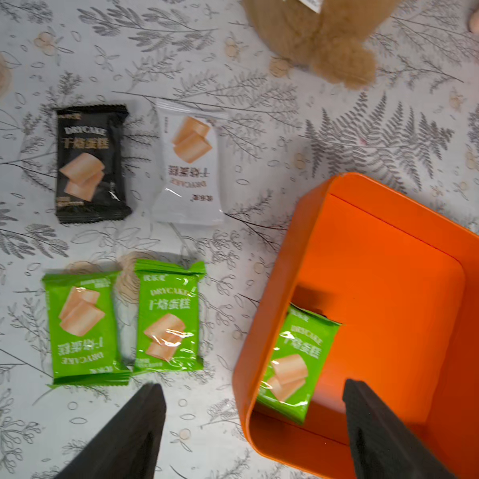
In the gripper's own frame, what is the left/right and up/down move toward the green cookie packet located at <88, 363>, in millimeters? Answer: Aligning the claw with the green cookie packet located at <88, 363> in the gripper frame takes 114 mm left and 71 mm down.
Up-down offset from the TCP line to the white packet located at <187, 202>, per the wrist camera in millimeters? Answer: I'd say 19 mm up.
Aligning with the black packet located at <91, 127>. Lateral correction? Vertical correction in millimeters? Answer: Adjust 115 mm left and 69 mm up.
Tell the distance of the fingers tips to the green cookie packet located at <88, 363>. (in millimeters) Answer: 152 mm in a straight line.
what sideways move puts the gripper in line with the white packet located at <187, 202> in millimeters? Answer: 48 mm left to line up with the white packet located at <187, 202>.
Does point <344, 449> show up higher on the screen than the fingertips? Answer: No.
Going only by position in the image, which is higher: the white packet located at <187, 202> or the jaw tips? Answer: The white packet located at <187, 202> is higher in the image.
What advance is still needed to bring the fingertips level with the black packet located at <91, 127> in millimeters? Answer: About 148 mm along the axis.
